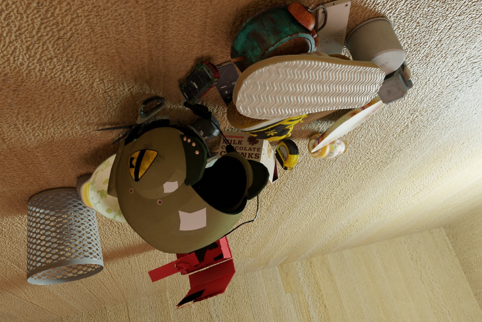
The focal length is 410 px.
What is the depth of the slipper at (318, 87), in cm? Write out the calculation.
Edge pixels: (232, 93), (384, 74)
True size parallel to the image plane ~ 23.4 cm
Size in pixels = sqrt((384 - 232)**2 + (93 - 74)**2) = 153 px
Distance from the camera = focal length * true size / size in pixels = 410 * 23.4 / 153 = 62.7 cm
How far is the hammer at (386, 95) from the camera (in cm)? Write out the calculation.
Edge pixels: (268, 140), (409, 73)
True size parallel to the image plane ~ 32.0 cm
Size in pixels = sqrt((409 - 268)**2 + (140 - 73)**2) = 156 px
Distance from the camera = focal length * true size / size in pixels = 410 * 32.0 / 156 = 84.1 cm
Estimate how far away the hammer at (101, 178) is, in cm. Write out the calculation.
Edge pixels: (87, 205), (218, 153)
True size parallel to the image plane ~ 32.9 cm
Size in pixels = sqrt((218 - 87)**2 + (205 - 153)**2) = 141 px
Distance from the camera = focal length * true size / size in pixels = 410 * 32.9 / 141 = 95.7 cm
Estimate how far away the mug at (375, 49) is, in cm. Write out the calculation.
Edge pixels: (362, 22), (388, 74)
True size parallel to the image plane ~ 10.0 cm
Size in pixels = sqrt((388 - 362)**2 + (74 - 22)**2) = 58 px
Distance from the camera = focal length * true size / size in pixels = 410 * 10.0 / 58 = 70.7 cm
